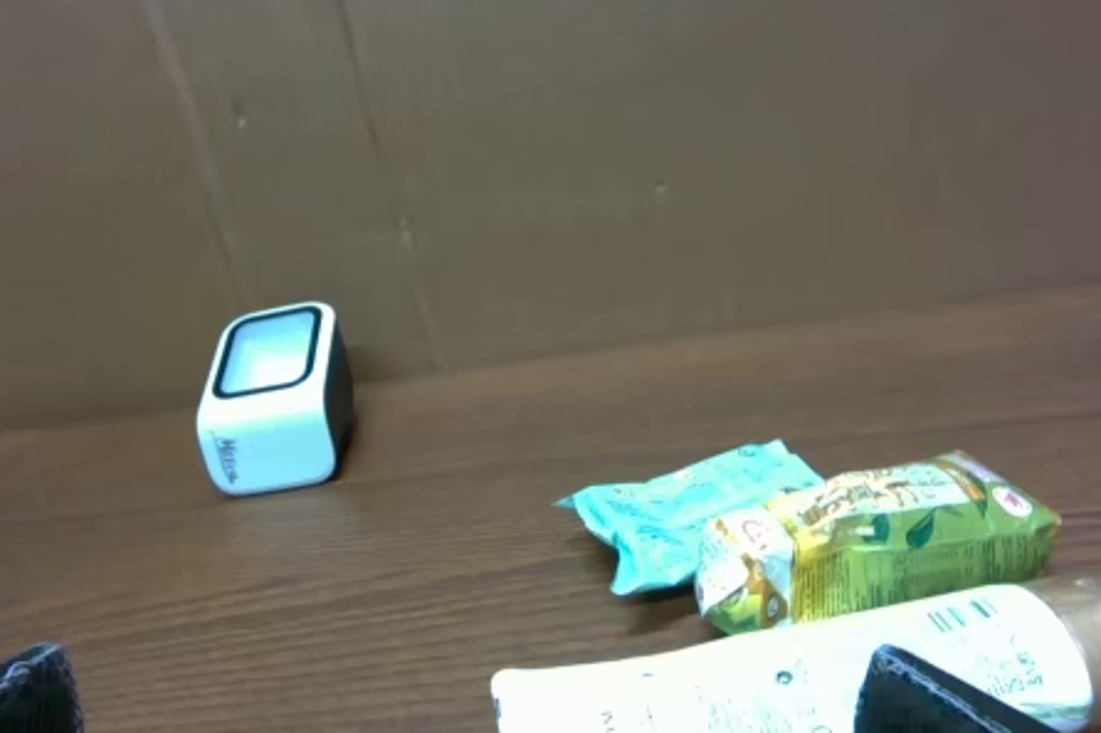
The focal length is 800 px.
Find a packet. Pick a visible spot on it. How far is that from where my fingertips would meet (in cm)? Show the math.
Where the fingertips would meet: at (462, 689), depth ≈ 9.5 cm
Packet: at (884, 536), depth ≈ 30.2 cm
Ahead = object depth - fingertip depth = 30.2 - 9.5 = 20.7 cm
Right of the fingertips ≈ 16.0 cm
Down from the fingertips ≈ 1.9 cm
Total distance = √(ahead² + right² + down²) = √(20.7² + 16.0² + 1.9²) = 26.2 cm
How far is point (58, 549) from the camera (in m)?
0.535
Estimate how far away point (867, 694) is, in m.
0.093
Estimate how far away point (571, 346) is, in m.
0.636
